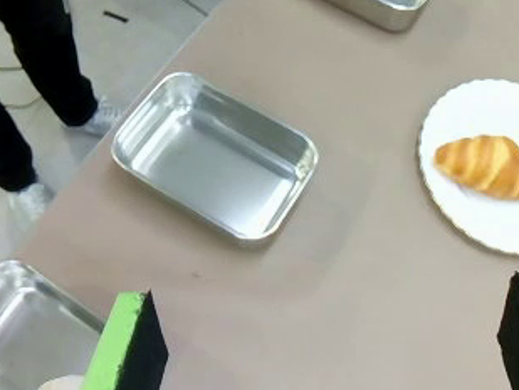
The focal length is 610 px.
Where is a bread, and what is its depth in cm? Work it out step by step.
Pixel: (494, 165)
Endpoints: (491, 197), (498, 136)
Size in pixels = √((498 − 491)² + (197 − 136)²) = 61 px
Actual size ≈ 6.6 cm
Distance = focal length × actual size ÷ size in pixels = 610 × 6.6 ÷ 61 = 66.0 cm
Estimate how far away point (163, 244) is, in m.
0.591
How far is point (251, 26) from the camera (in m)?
0.737
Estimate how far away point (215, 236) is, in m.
0.600
